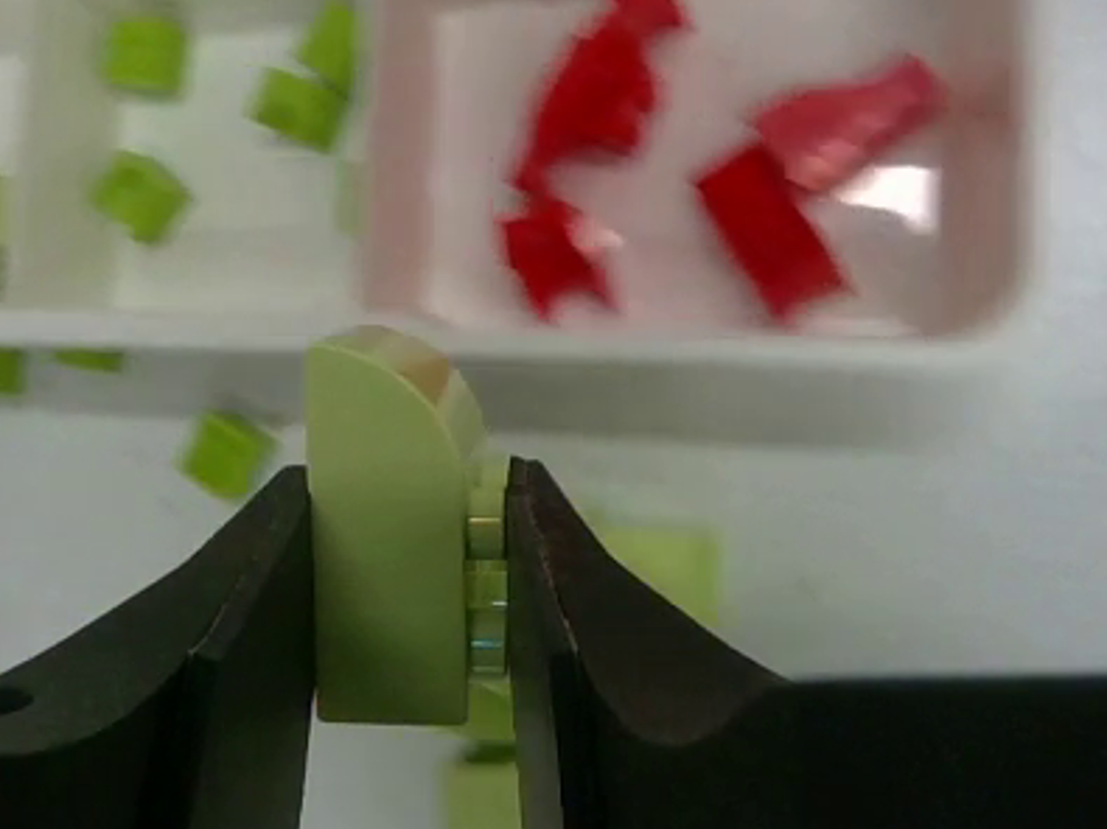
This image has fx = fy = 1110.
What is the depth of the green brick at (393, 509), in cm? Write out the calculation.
Physical span ~ 4.8 cm
Edges: (393, 334), (393, 723)
Apparent span = 723 - 334 = 389 px
Distance = focal length * physical span / apparent span = 1110 * 4.8 / 389 = 13.7 cm
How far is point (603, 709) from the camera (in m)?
0.07
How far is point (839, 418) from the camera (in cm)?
22.3
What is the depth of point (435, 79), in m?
0.25
